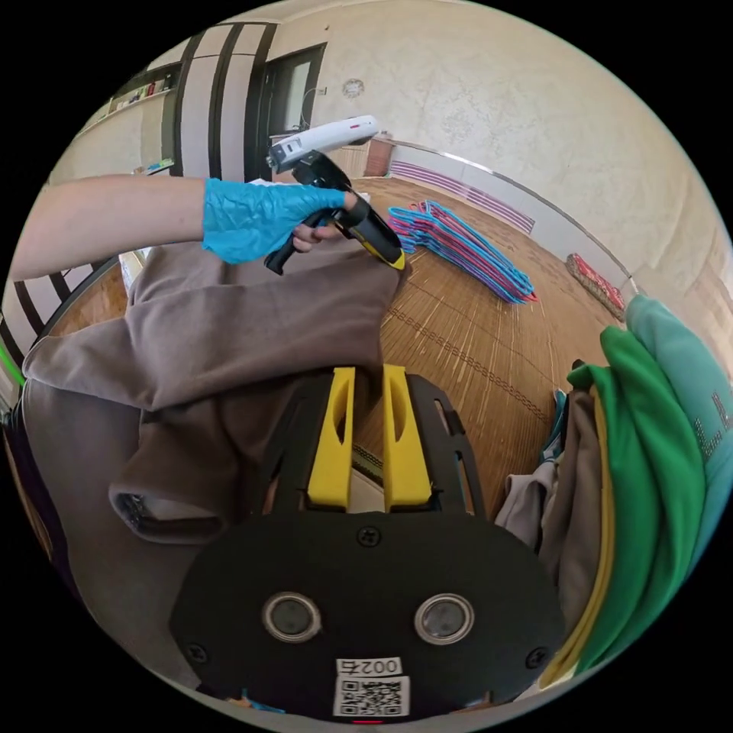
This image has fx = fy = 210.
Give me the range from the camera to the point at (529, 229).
~122.3 centimeters.

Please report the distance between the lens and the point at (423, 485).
~6.2 centimeters.

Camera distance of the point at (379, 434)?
~19.2 centimeters.

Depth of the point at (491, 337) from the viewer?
~32.4 centimeters.

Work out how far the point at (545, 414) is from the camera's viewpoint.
~25.6 centimeters.

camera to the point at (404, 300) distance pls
~32.2 centimeters.

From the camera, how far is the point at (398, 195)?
~93.3 centimeters.

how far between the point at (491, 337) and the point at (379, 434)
~26.4 centimeters.

